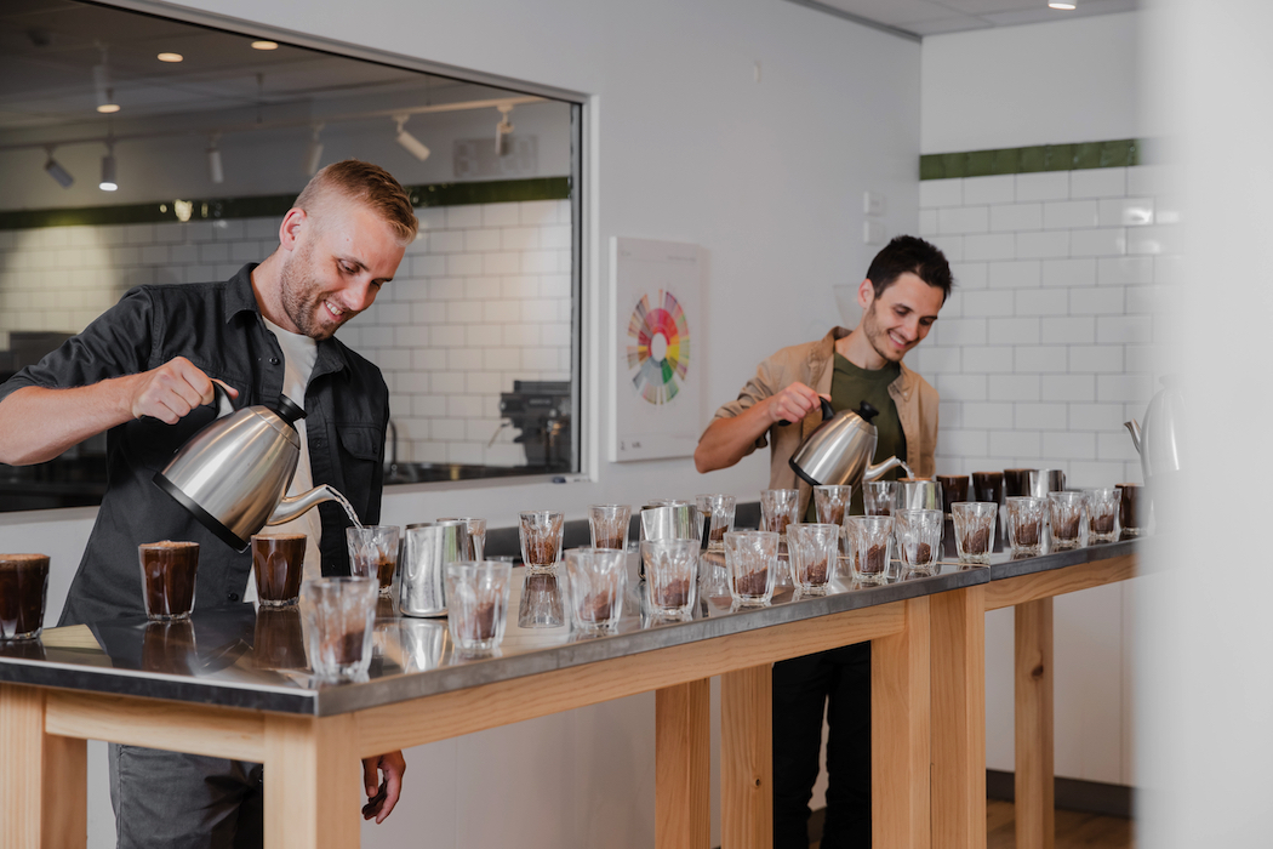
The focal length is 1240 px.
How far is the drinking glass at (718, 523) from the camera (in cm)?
228.7
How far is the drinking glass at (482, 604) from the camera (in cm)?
135.6
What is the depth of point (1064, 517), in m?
2.389
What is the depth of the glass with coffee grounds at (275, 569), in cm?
168.6
